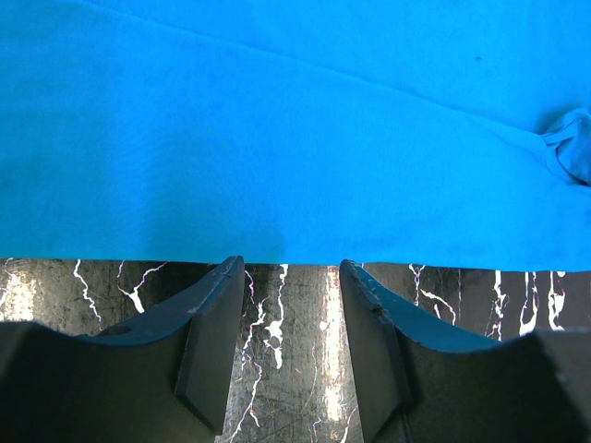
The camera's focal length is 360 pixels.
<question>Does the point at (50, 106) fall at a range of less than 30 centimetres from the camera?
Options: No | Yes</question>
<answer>Yes</answer>
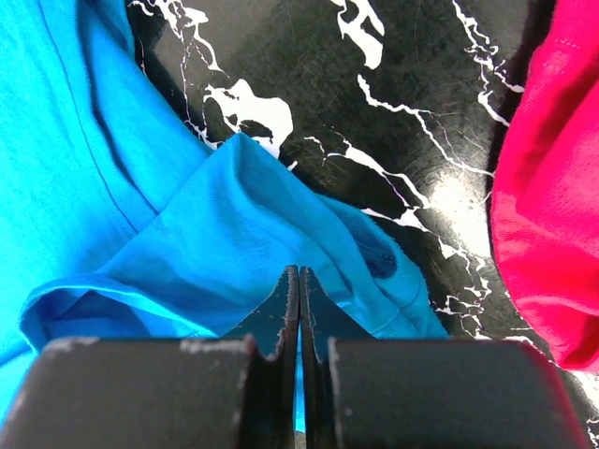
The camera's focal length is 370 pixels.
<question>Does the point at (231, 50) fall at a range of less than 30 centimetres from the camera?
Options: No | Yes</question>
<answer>Yes</answer>
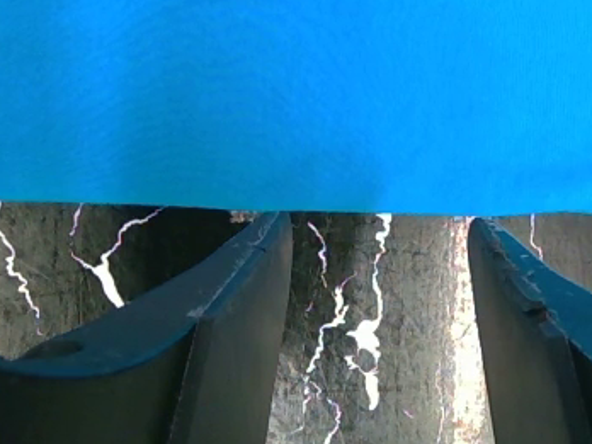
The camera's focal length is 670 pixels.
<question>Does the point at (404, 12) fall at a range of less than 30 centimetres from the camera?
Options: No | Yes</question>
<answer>Yes</answer>
